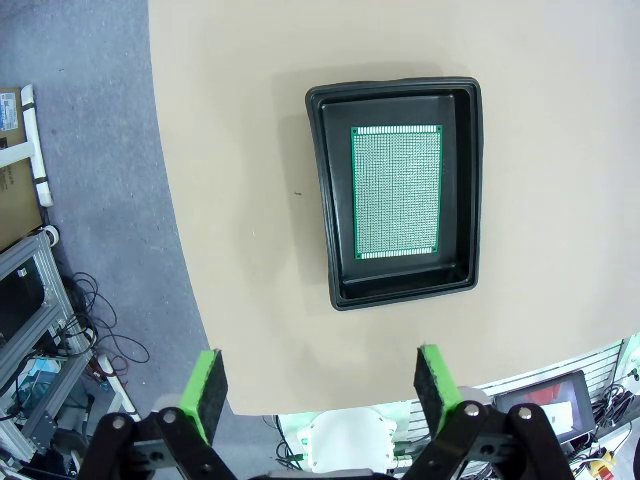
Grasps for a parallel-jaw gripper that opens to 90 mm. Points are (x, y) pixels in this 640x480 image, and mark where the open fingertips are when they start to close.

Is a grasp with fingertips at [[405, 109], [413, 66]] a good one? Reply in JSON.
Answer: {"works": true}

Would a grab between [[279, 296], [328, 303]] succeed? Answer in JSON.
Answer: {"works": false, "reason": "finger_hits_object"}

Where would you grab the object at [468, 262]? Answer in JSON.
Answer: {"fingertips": [[311, 208], [342, 203]]}

